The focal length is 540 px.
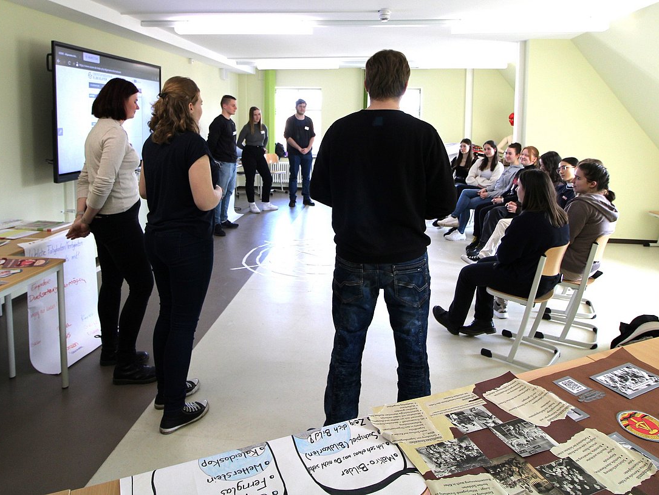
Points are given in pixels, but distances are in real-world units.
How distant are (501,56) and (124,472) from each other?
862 cm

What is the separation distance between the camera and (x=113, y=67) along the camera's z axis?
5136 millimetres

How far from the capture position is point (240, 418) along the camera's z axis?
249 cm

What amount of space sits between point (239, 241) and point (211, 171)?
4.21 m

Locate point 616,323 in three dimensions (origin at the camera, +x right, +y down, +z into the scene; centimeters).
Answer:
(205, 54, 384)

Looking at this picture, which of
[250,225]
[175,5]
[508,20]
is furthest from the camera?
[250,225]

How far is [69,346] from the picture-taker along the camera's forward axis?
9.99 ft

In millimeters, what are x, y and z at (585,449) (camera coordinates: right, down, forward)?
(509, 401, 1070)

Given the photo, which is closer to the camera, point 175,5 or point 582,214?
point 582,214

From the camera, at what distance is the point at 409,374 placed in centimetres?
195

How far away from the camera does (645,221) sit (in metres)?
6.53

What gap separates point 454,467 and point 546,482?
0.16m

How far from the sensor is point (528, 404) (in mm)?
1218

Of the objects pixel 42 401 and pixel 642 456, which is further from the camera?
pixel 42 401

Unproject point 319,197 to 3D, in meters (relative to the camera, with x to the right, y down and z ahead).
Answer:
(-0.03, -0.18, 1.92)

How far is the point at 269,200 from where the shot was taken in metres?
9.73

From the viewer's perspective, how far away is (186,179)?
206 centimetres

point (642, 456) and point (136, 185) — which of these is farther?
point (136, 185)

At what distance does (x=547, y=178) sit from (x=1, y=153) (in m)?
3.82

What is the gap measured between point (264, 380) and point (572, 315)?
197 centimetres

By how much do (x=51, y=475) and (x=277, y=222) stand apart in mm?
5582

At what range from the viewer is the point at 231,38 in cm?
683

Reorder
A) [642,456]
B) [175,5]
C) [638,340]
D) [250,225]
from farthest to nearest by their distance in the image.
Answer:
[250,225]
[175,5]
[638,340]
[642,456]
